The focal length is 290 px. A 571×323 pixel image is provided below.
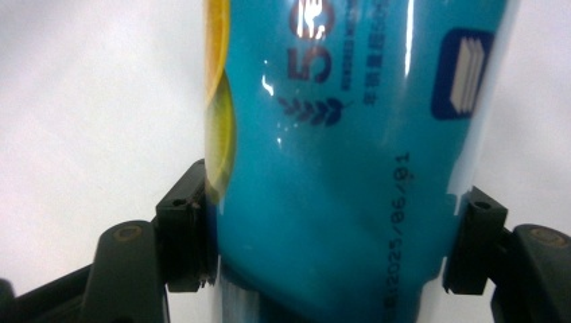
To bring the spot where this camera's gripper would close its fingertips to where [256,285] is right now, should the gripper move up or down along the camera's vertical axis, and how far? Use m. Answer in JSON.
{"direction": "down", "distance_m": 0.021}

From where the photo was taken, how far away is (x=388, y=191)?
54mm

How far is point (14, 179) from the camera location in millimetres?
152

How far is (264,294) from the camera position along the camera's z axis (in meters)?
0.063

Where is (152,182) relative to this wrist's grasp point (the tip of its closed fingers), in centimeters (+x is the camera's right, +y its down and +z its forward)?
(-7.7, 0.4, 3.9)

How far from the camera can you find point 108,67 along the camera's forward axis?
0.147m

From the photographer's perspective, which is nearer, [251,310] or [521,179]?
[251,310]

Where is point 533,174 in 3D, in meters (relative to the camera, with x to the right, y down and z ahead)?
(0.127, 0.007, 0.148)

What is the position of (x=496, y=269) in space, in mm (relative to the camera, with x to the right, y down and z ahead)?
(53, 27, 72)

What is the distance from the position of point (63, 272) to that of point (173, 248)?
128mm

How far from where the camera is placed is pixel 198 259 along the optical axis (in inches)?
2.99

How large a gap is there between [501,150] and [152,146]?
17.8 cm

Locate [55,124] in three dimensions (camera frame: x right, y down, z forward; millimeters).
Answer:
(-118, -19, 149)

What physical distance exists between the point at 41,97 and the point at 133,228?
12.8cm

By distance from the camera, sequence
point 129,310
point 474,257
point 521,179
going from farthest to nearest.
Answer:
point 521,179, point 474,257, point 129,310

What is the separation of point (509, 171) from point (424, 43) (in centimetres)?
13.6

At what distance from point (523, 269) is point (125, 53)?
0.173 meters

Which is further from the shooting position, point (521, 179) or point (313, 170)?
point (521, 179)

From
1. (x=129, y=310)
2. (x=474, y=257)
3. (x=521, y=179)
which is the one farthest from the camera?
(x=521, y=179)

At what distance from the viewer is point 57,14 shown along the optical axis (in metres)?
0.145

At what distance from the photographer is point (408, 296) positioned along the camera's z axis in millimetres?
62

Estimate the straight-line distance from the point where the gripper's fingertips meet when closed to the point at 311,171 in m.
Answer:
0.058

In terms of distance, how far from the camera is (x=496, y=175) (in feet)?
0.488

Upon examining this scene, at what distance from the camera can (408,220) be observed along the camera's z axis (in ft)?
0.186

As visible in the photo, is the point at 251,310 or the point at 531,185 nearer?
the point at 251,310

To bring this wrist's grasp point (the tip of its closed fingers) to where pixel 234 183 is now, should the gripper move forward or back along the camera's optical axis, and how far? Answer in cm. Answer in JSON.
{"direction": "back", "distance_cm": 5.1}

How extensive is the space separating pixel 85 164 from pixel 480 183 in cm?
20.4
